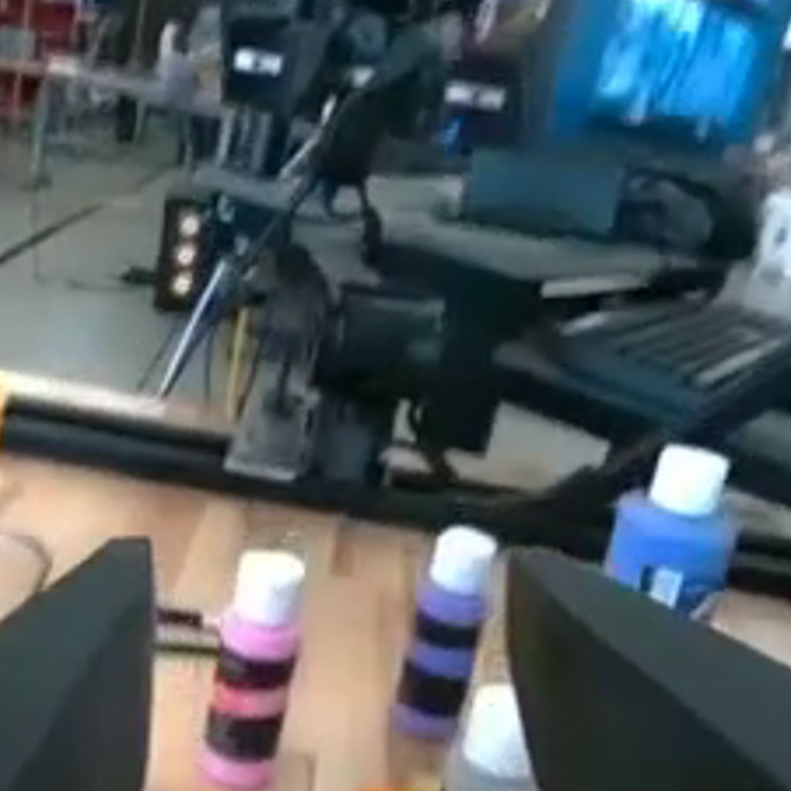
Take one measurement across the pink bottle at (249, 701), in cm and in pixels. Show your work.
Actual size ≈ 10.1 cm
Opposite edges: (237, 785), (273, 550)
Size in the image = √((273 - 237)² + (785 - 550)²) = 238 px
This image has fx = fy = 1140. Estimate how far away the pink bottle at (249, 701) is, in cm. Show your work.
Depth = focal length · actual size / size in the image = 1140 · 10.1 / 238 = 48.4 cm
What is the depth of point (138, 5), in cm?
411.4
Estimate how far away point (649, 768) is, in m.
0.08
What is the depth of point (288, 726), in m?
0.53
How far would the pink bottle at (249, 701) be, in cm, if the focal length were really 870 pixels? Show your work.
Depth = focal length · actual size / size in the image = 870 · 10.1 / 238 = 36.9 cm
